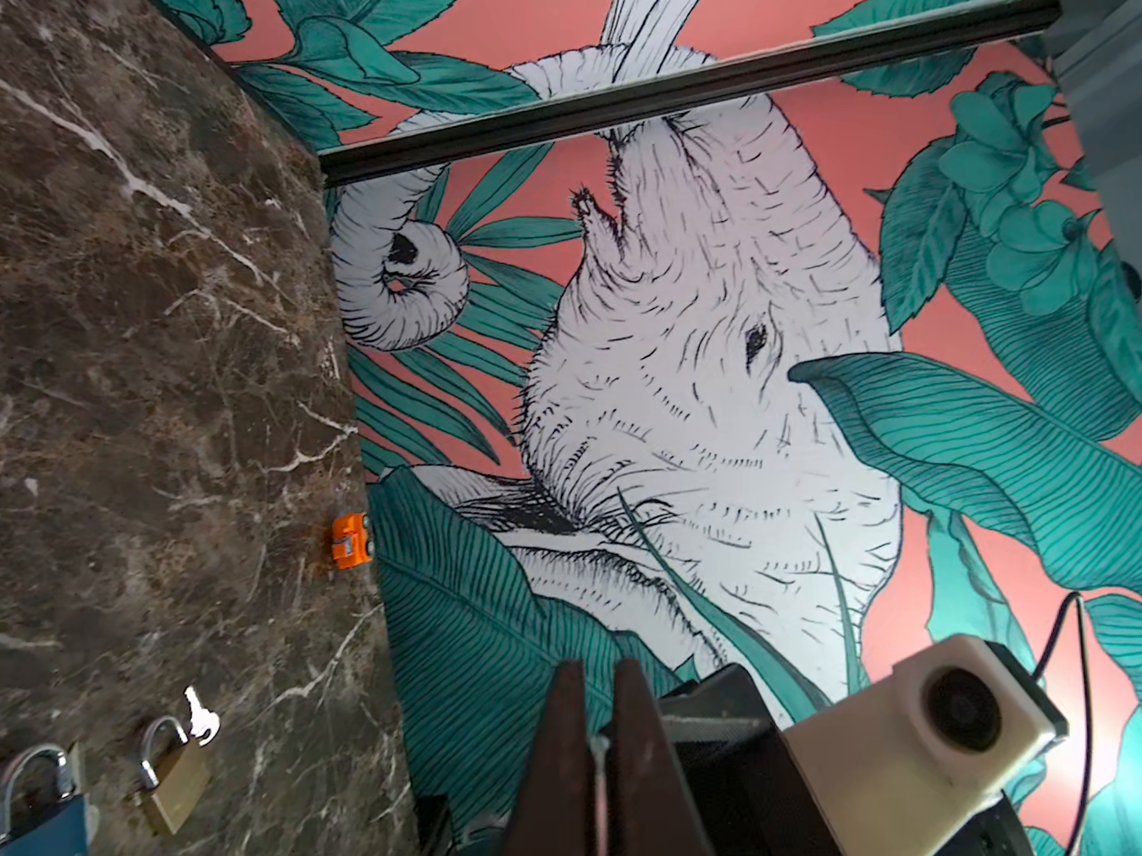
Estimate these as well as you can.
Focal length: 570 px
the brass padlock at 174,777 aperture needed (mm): 36
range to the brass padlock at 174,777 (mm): 302
